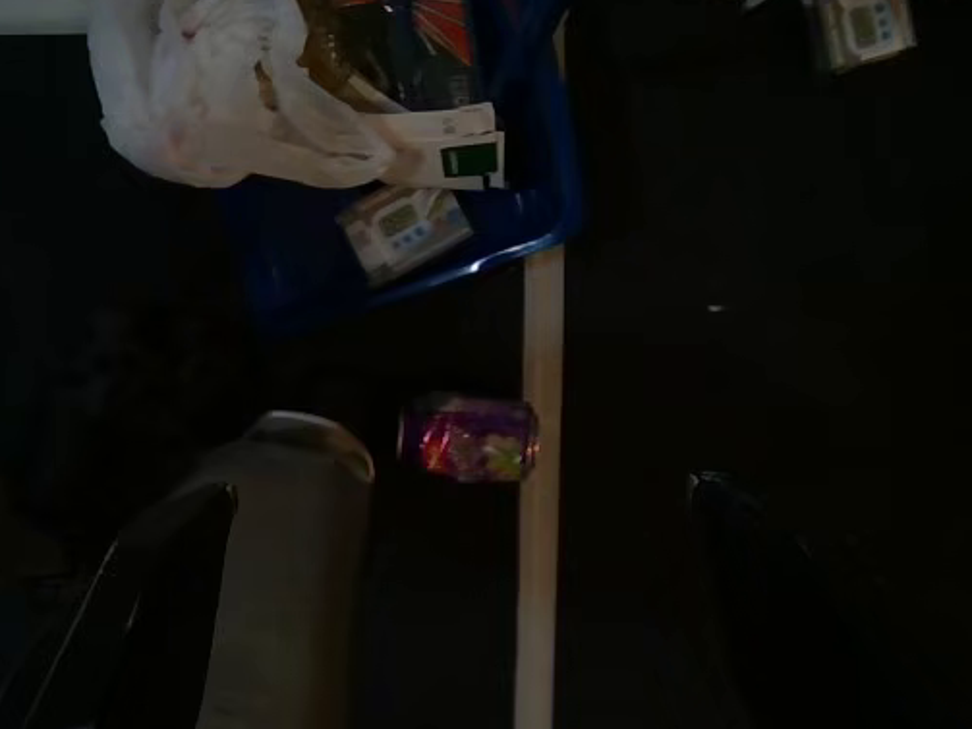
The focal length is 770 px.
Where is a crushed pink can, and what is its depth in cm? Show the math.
Position in the image: (470, 439)
Edges: (398, 431), (536, 447)
Apparent span = sqrt((536 - 398)^2 + (447 - 431)^2) = 139 px
Physical span: about 10.6 cm
Distance from the camera = focal length * physical span / apparent span = 770 * 10.6 / 139 = 58.7 cm
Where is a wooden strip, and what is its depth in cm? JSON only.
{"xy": [540, 552], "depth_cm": 64.1}
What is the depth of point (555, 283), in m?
0.621
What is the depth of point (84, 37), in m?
0.648
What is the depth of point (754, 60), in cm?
59.9
